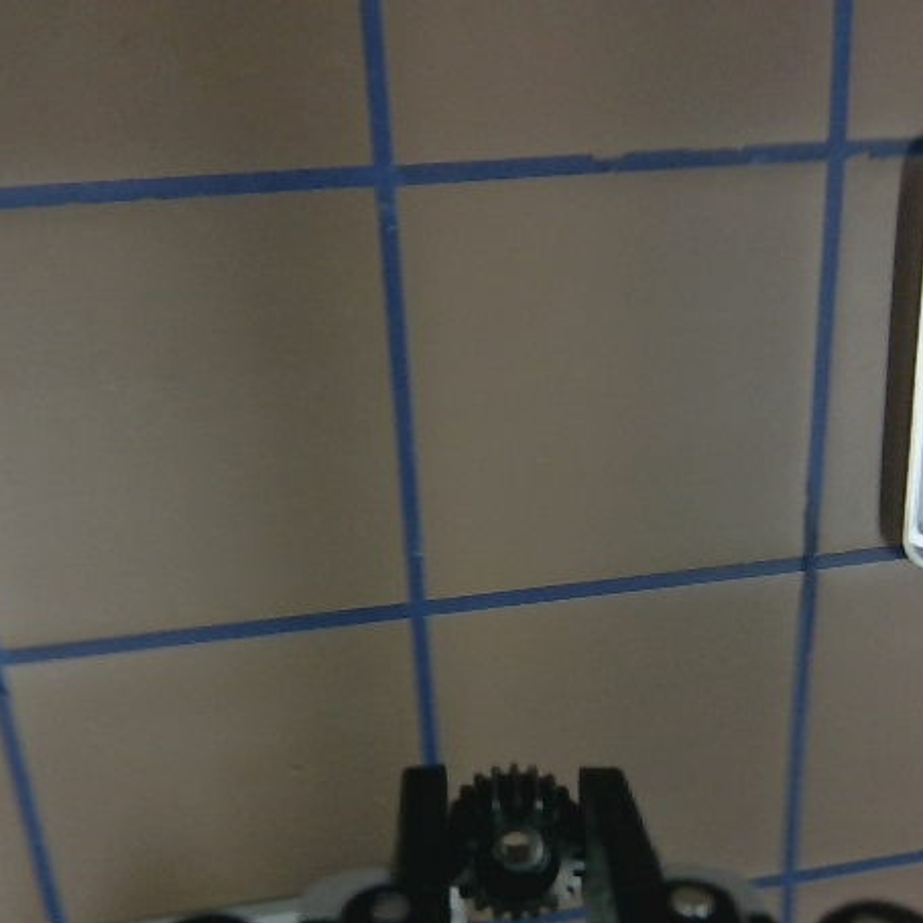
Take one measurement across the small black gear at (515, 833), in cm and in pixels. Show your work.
Physical span ≈ 2.3 cm
Edges: (515, 765), (515, 915)
Span in the image = 915 - 765 = 150 px
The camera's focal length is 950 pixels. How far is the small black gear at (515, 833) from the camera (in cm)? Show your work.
Depth = focal length · physical span / span in the image = 950 · 2.3 / 150 = 14.6 cm
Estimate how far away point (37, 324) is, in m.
0.472
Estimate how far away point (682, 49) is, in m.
0.471
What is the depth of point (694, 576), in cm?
56.8
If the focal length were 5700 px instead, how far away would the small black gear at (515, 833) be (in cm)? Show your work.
Depth = focal length · physical span / span in the image = 5700 · 2.3 / 150 = 87.4 cm
